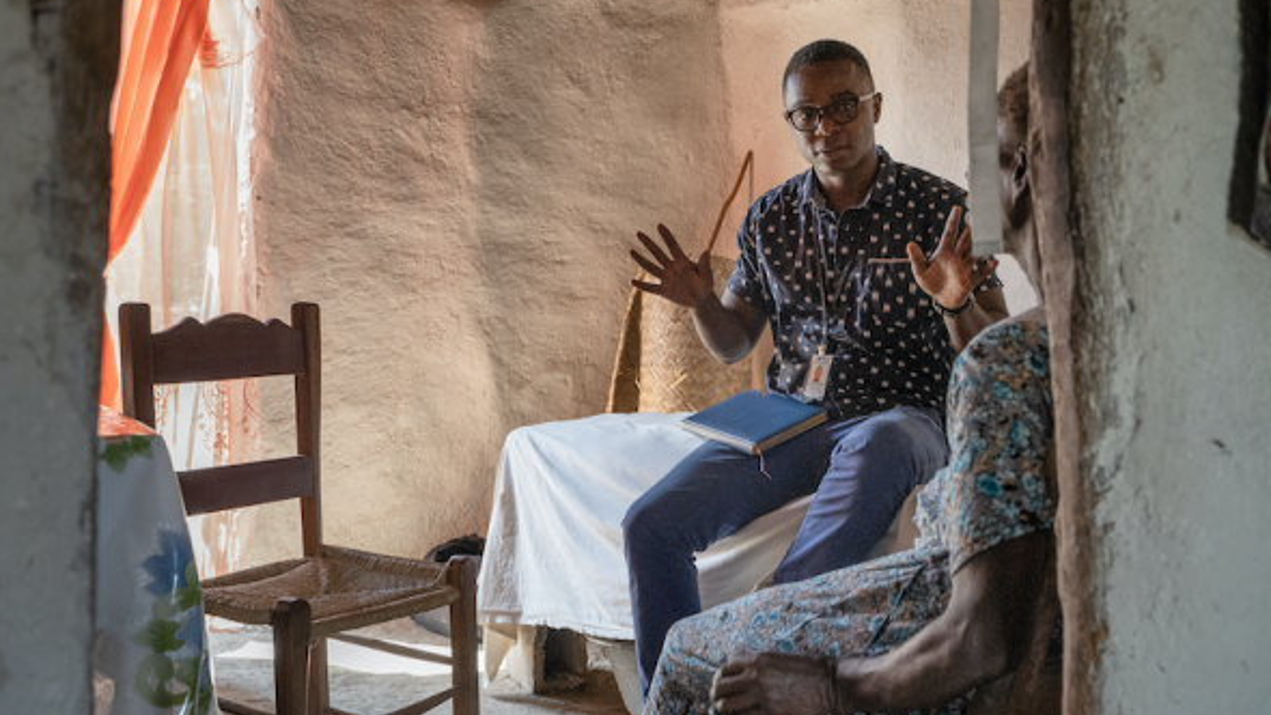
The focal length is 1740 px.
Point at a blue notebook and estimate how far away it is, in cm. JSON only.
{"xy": [755, 421], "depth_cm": 329.4}
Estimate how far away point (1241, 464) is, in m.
2.15
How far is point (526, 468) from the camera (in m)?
3.76
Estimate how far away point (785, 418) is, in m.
3.25
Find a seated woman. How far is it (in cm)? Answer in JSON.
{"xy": [884, 606], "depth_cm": 236.2}
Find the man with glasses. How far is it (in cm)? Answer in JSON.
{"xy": [832, 339], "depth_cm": 337.4}
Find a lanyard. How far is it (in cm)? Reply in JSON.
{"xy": [823, 281], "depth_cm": 341.0}
